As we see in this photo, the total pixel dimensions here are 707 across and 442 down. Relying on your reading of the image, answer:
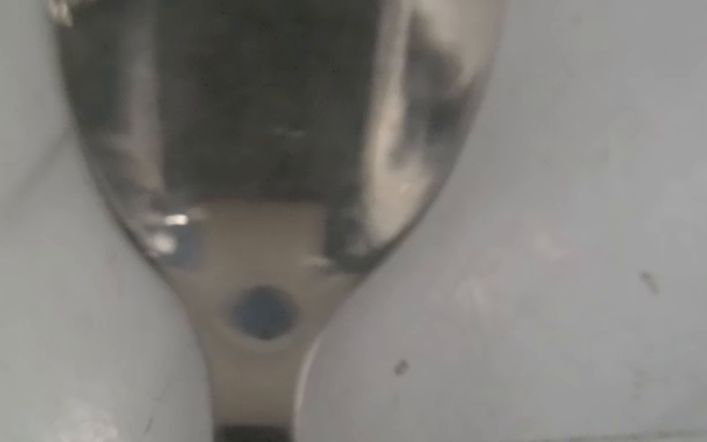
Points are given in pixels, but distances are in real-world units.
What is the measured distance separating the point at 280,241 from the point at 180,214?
0.012 metres

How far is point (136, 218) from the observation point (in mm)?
65

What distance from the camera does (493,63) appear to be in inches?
2.78

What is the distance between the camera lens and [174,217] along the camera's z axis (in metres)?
0.066

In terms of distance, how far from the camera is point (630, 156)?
0.075 metres

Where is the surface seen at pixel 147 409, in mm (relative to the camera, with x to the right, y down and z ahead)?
(-29, 25, 78)

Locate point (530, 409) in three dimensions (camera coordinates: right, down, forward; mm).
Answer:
(23, 24, 84)

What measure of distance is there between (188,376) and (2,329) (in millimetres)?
26

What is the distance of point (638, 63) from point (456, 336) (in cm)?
3.6

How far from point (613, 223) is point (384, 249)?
0.091ft

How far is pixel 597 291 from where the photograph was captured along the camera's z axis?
0.262 feet

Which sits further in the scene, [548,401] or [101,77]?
[548,401]

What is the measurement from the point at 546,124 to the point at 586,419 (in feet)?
0.127

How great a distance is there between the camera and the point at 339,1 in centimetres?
6.3

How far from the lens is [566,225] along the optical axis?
77mm

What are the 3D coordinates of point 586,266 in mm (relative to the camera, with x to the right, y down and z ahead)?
(28, 6, 79)

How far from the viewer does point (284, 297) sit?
2.77 inches

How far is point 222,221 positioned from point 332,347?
23mm

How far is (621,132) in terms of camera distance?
0.244ft
